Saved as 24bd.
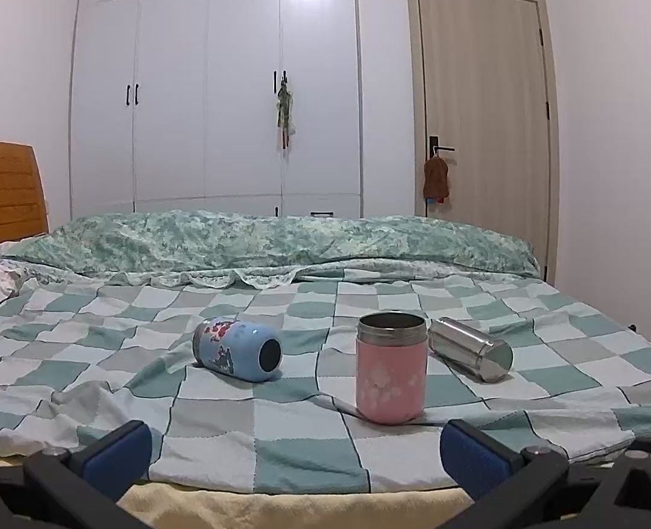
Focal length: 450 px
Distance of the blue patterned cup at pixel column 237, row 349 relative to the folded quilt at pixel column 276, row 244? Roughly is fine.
Approximately 0.8 meters.
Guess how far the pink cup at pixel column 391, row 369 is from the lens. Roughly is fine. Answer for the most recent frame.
The depth is 0.5 meters.
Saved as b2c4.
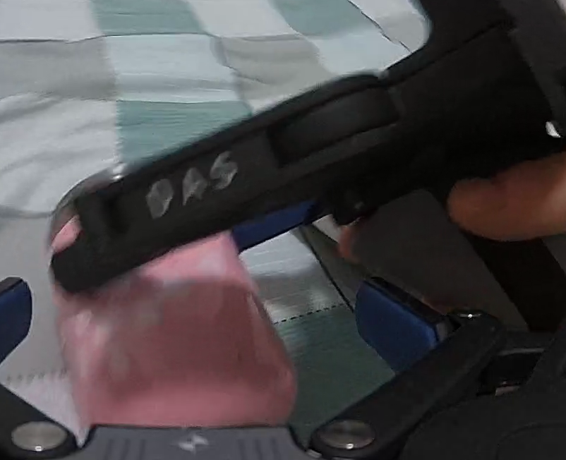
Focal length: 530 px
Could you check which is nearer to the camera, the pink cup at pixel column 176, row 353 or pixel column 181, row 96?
The pink cup at pixel column 176, row 353 sits closer.
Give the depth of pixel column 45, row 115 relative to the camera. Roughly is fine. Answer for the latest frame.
Depth: 0.3 meters.
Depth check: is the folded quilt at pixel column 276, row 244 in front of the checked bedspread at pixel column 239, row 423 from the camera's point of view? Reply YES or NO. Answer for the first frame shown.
NO.
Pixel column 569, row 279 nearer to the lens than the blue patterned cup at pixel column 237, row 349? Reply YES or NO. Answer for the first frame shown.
NO.
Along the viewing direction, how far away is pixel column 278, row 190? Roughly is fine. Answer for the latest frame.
Roughly 0.1 meters from the viewpoint.
